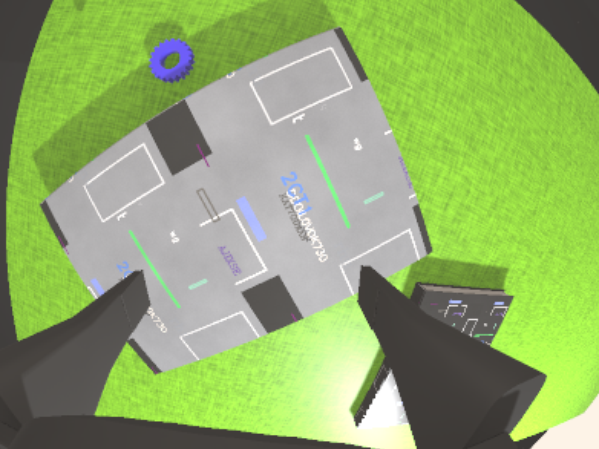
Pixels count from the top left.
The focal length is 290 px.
Q: What is the distance between the camera and the book seen at (245, 204)? No need to be exact.
A: 17cm
Q: From the camera, how far is the spot at (382, 14)? No need to be exact.
A: 17cm
Q: how far between the book seen at (245, 204) and the spot at (354, 23)
No need to be exact.
A: 15cm
Q: distance from camera to the gear seen at (164, 54)? No need to be exact.
A: 16cm
